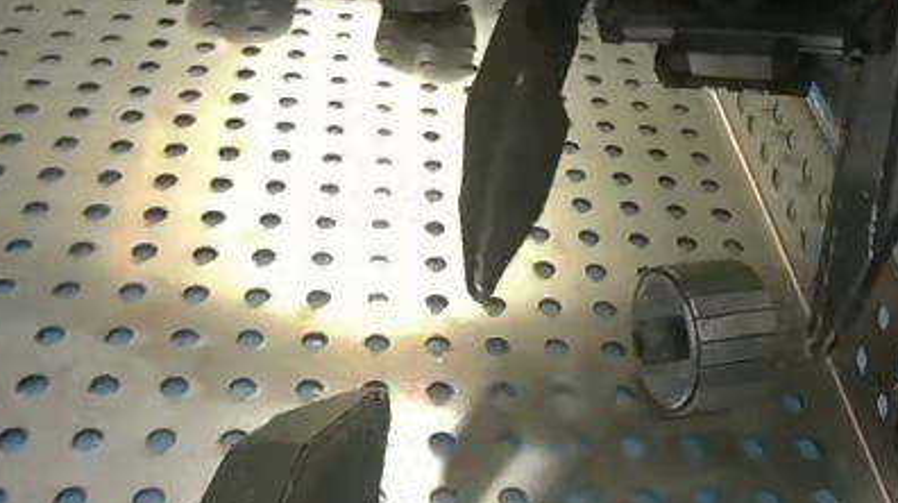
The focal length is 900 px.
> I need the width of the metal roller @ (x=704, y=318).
3.6 centimetres
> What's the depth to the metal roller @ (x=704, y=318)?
21.2 centimetres
